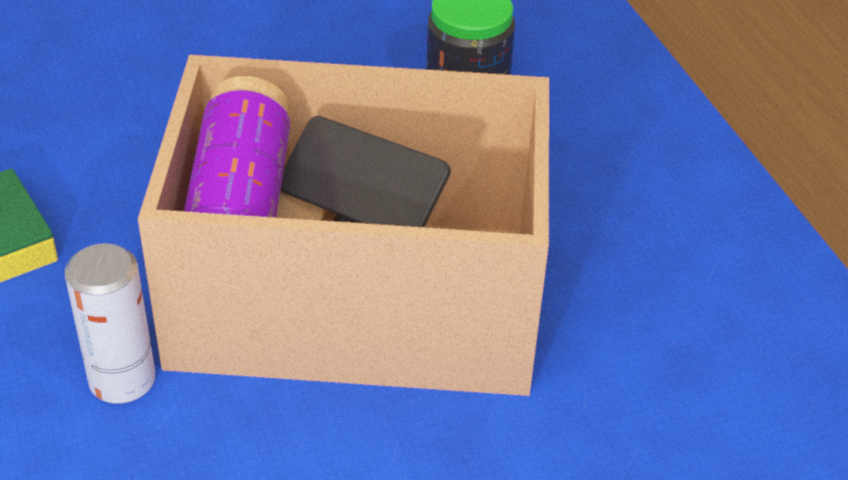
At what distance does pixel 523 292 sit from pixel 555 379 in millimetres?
127

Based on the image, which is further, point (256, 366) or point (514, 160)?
point (514, 160)

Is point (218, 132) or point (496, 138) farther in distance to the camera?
point (496, 138)

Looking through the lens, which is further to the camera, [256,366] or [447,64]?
[447,64]

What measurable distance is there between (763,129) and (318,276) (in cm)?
196.3

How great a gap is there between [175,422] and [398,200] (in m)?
0.249

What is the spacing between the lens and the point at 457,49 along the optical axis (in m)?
1.332

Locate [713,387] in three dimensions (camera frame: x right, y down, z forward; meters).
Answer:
(0.237, 0.121, 1.138)

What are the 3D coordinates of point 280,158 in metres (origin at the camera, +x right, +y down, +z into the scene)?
(-0.113, -0.064, 1.092)

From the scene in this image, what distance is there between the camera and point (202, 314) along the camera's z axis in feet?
3.558

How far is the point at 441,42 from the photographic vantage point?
4.388 ft

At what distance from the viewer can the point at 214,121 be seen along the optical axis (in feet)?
3.572

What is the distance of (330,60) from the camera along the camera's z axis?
143.9cm

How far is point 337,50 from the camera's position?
1452mm

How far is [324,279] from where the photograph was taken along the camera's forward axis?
3.438 feet

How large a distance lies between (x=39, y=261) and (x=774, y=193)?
0.675 m

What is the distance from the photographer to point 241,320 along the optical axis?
1.086 metres
